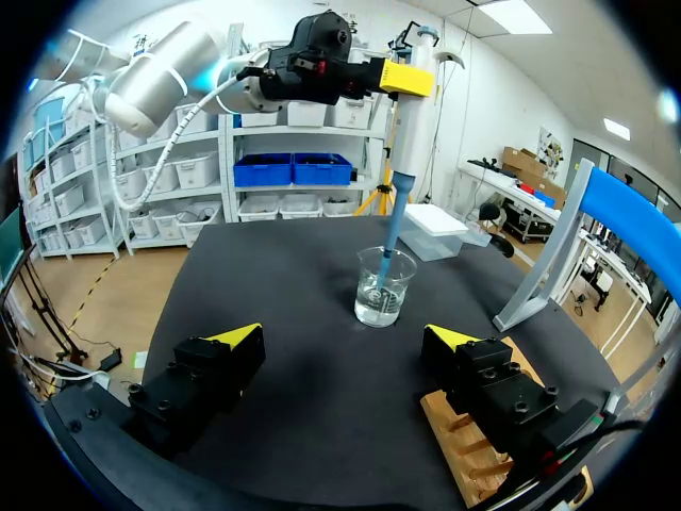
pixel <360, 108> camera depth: 132 cm
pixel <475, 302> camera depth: 31 cm
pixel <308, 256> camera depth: 39 cm
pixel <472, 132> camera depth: 220 cm
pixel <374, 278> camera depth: 23 cm
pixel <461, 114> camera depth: 205 cm
